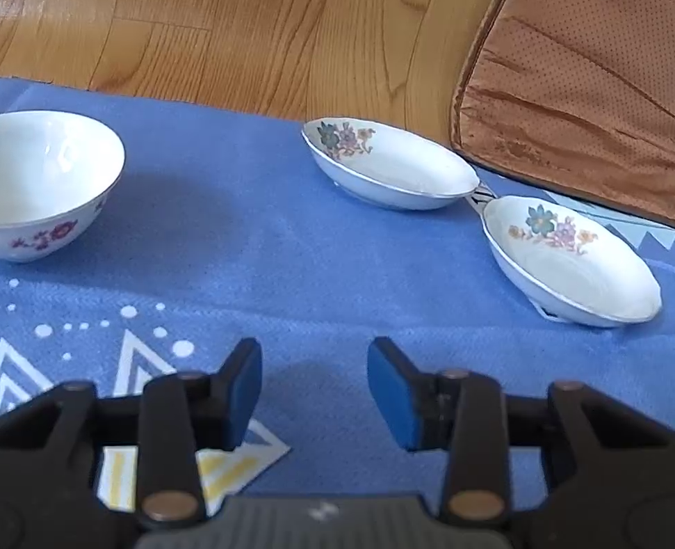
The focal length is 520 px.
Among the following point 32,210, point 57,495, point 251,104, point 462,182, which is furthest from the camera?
point 251,104

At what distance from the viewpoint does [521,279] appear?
24.3 centimetres

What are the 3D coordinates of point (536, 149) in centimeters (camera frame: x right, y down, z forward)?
(18.6, -11.2, 44.6)

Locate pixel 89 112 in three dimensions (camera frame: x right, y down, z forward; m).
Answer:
(-0.169, -0.108, 0.311)

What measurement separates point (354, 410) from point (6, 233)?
13.3cm

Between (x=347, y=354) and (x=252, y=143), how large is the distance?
0.19m

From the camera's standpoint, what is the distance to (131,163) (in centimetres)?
26.8

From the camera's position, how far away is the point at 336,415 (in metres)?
0.17

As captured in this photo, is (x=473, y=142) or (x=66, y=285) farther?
(x=473, y=142)

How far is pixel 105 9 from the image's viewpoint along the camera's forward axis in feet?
1.19

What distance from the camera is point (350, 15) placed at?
0.40 meters

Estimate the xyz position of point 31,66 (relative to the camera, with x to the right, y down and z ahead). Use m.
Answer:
(-0.251, -0.166, 0.345)

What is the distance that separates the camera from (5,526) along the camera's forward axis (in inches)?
1.97

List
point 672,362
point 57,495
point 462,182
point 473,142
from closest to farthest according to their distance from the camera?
point 57,495, point 672,362, point 462,182, point 473,142

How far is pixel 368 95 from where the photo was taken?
43.1 centimetres

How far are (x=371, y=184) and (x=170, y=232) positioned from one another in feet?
0.37

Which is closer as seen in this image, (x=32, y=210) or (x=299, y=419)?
(x=299, y=419)

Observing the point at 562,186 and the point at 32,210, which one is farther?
the point at 562,186

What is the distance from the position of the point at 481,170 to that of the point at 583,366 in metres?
0.23

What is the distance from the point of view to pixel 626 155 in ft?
1.59

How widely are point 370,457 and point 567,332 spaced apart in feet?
0.44

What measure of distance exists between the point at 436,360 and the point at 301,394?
59mm

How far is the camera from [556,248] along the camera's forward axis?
304 mm
